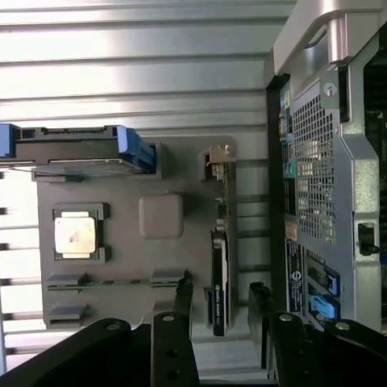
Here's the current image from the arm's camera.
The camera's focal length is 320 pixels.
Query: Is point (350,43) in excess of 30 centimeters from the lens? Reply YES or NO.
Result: NO
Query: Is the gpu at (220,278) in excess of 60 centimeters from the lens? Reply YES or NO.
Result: NO
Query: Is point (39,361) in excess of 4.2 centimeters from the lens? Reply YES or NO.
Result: YES
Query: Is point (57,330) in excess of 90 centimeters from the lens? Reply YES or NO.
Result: NO
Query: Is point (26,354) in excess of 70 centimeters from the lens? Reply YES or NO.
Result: NO
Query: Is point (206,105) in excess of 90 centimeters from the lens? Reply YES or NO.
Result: NO
